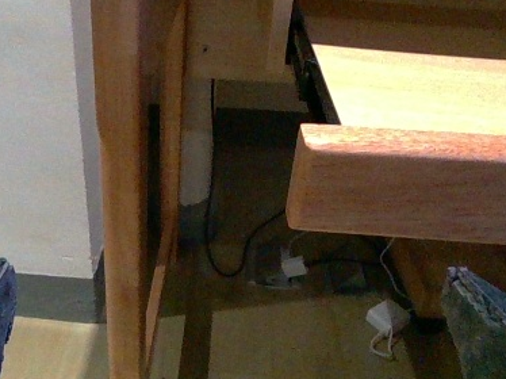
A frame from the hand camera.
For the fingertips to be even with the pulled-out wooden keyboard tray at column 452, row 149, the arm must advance 4.8 inches.
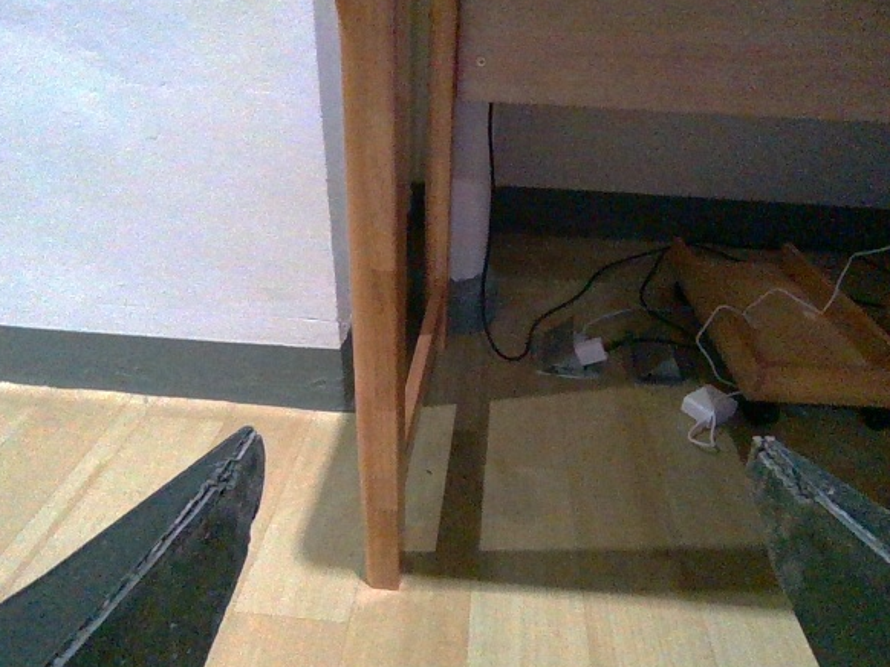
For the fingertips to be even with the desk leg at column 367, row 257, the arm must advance 13.3 inches.
